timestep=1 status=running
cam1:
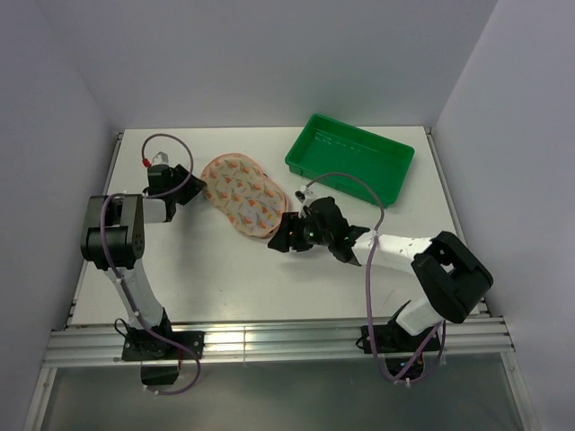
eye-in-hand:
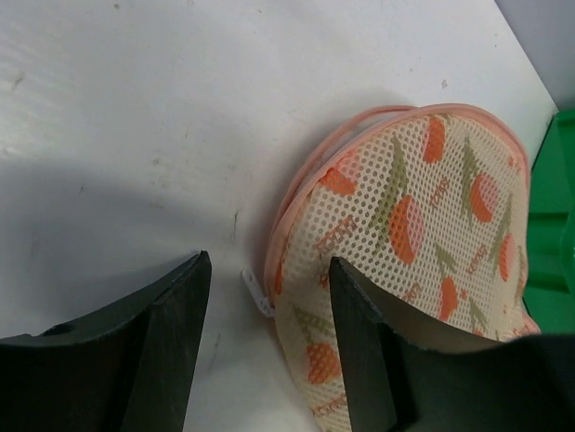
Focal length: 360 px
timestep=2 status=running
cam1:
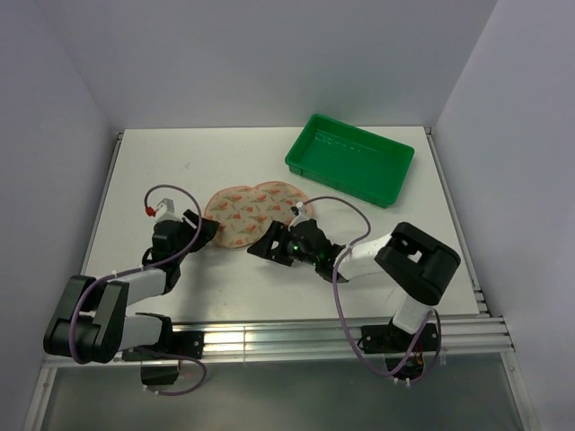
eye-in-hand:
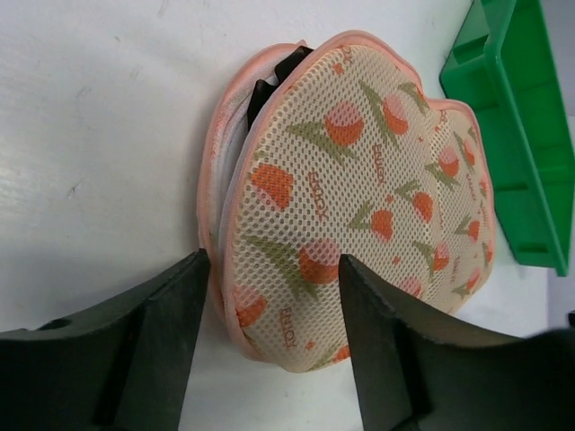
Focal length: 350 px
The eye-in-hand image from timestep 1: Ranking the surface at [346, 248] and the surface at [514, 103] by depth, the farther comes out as the surface at [514, 103].
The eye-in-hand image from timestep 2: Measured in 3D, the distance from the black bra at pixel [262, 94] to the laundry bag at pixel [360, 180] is 6.5 cm.
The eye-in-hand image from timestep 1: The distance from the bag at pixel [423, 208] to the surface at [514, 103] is 27.3 cm.
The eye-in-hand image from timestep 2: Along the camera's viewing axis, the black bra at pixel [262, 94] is 16.4 cm out.
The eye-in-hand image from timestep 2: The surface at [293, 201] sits 15.3 cm from the camera.
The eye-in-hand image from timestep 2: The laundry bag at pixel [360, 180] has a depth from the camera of 18.2 cm.
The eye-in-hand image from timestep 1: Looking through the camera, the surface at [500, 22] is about 33.9 cm away.
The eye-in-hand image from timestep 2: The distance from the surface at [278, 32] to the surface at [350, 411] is 26.5 cm.
